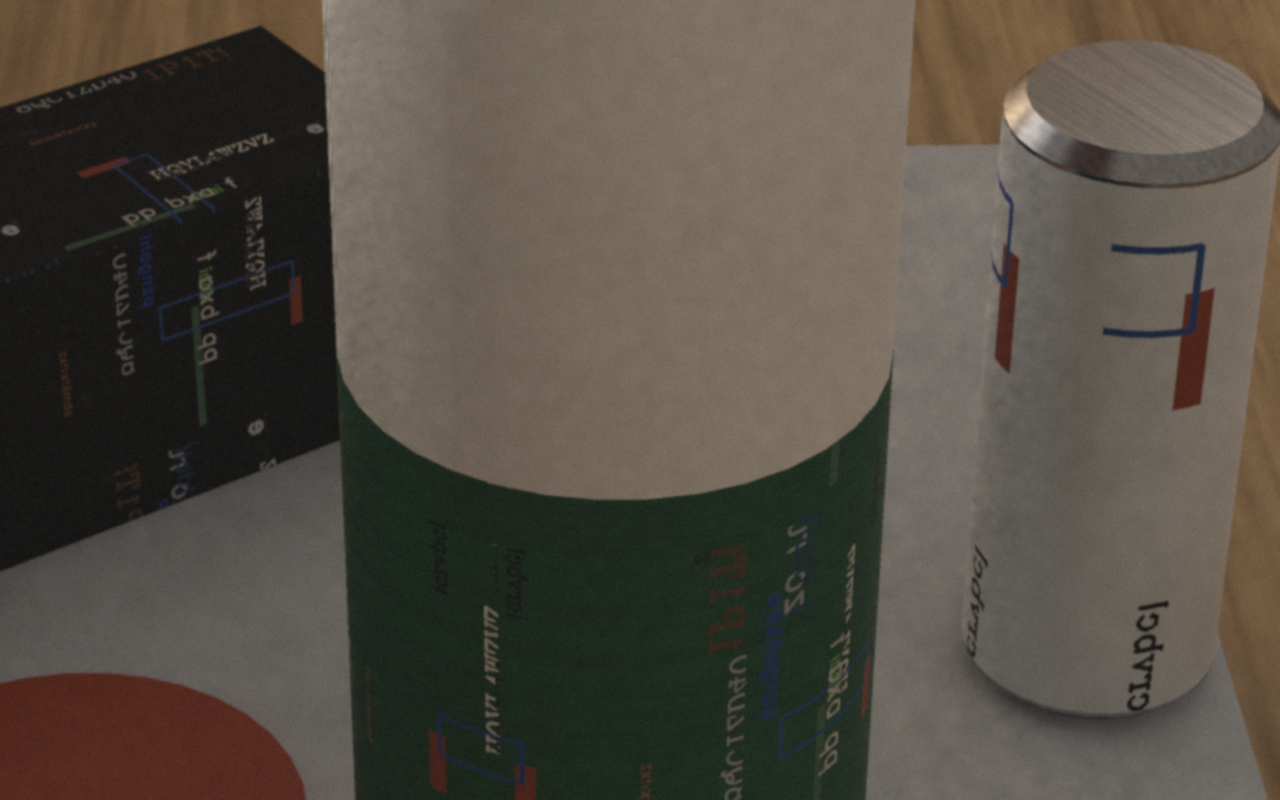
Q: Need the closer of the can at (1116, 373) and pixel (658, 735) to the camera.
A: Pixel (658, 735).
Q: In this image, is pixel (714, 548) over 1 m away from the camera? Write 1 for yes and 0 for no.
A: 0
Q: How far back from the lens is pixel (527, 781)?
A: ~0.555 m.
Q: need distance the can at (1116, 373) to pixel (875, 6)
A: ~0.193 m.
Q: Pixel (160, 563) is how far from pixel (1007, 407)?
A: ~0.194 m.
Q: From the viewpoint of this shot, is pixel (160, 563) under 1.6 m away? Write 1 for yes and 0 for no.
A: 1
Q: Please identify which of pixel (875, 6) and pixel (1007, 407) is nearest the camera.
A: Pixel (875, 6).
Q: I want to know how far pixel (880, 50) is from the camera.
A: ~0.505 m.
